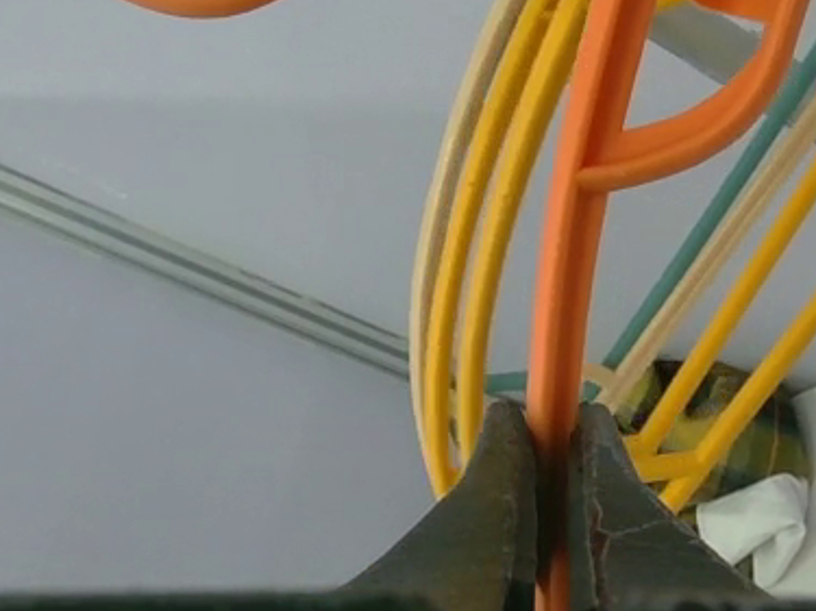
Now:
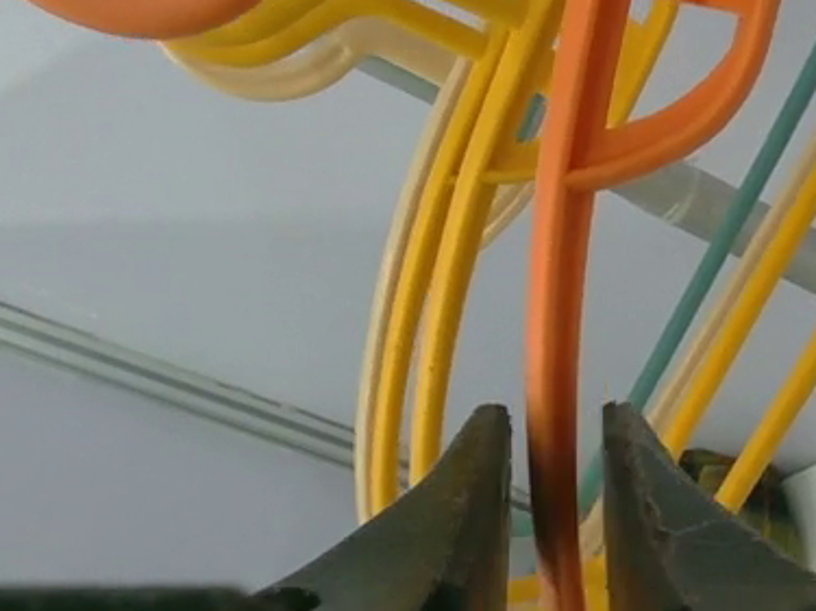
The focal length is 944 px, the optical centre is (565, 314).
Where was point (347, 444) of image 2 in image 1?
[368, 341]
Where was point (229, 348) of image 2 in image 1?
[256, 237]
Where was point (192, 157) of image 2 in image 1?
[234, 35]
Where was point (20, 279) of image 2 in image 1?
[51, 155]
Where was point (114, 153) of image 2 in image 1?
[155, 27]
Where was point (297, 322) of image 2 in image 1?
[326, 213]
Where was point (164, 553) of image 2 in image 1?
[185, 434]
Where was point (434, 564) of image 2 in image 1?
on the gripper
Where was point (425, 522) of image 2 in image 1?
on the gripper
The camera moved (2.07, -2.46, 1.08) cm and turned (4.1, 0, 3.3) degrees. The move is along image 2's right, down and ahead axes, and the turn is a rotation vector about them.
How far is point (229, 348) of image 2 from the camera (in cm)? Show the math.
In image 1: (256, 237)
Lens distortion: small
With the camera's turn undone = (256, 237) rotated by (-4.1, 0, -3.3) degrees = (255, 323)
Disparity in x = 255 - 229 = 26 px
Pixels from centre = 255 - 565 = -310 px
Depth = (focal length × move right - pixels from centre × move ahead) / disparity = (944 × 2.07 - (-310) × 1.08) / 26 = (1954.08 - (-334.8)) / 26 = 2288.88 / 26 = 88.0 cm
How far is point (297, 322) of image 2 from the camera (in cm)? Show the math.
In image 1: (326, 213)
Lens distortion: small
With the camera's turn undone = (326, 213) rotated by (-4.1, 0, -3.3) degrees = (324, 295)
Disparity in x = 324 - 297 = 27 px
Pixels from centre = 324 - 565 = -241 px
Depth = (focal length × move right - pixels from centre × move ahead) / disparity = (944 × 2.07 - (-241) × 1.08) / 27 = (1954.08 - (-260.28)) / 27 = 2214.36 / 27 = 82.0 cm
